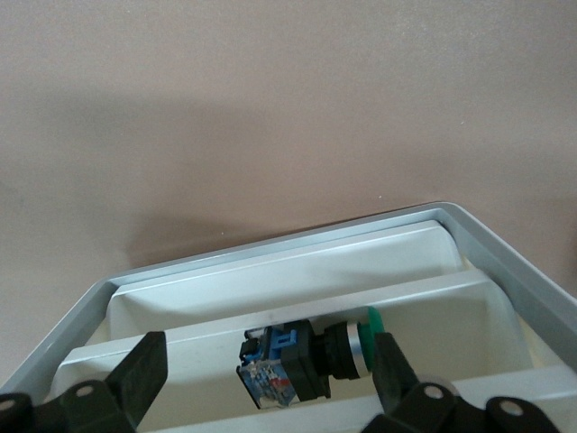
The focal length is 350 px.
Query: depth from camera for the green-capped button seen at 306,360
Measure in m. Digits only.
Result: 0.166
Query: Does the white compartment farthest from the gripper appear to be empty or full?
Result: The farthest white compartment appears to be empty.
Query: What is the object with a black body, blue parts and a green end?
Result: It appears to be an electrical push-button switch.
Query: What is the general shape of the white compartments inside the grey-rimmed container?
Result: The white compartments are long and roughly rectangular.
